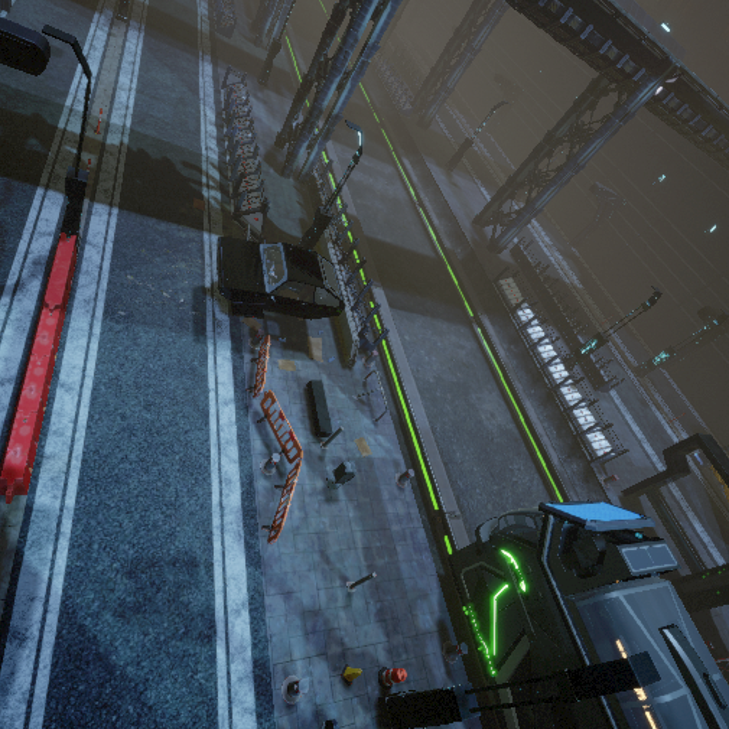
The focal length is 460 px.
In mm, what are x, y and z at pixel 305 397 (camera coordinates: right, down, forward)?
(-1844, 970, 14100)

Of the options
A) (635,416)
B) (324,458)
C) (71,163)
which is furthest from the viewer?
(635,416)

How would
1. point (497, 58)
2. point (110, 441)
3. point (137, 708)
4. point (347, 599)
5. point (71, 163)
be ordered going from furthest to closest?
point (497, 58) → point (71, 163) → point (347, 599) → point (110, 441) → point (137, 708)

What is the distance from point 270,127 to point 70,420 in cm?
1918

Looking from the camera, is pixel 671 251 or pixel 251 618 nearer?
pixel 251 618

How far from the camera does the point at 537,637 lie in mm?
10534

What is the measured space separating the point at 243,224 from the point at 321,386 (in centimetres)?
751

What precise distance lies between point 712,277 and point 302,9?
44072 mm

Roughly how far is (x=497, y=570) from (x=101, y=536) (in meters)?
9.20

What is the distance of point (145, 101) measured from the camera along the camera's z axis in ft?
61.6

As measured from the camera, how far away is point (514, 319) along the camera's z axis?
80.7ft

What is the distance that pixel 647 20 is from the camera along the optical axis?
34004 mm

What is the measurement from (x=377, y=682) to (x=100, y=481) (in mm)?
7437

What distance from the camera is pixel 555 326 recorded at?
88.3 feet

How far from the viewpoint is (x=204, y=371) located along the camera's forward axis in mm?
12691

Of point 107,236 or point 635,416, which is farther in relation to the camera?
point 635,416

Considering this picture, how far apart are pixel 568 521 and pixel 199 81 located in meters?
25.0

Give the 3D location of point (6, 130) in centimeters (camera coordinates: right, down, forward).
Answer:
(-1153, -754, 1383)

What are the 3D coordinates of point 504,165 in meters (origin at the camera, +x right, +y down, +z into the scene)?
(13.09, -18.91, 43.27)

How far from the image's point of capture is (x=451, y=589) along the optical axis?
14.3 meters

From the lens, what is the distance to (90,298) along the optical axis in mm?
12071

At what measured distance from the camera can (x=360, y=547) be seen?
12207 millimetres

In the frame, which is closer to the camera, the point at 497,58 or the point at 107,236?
the point at 107,236
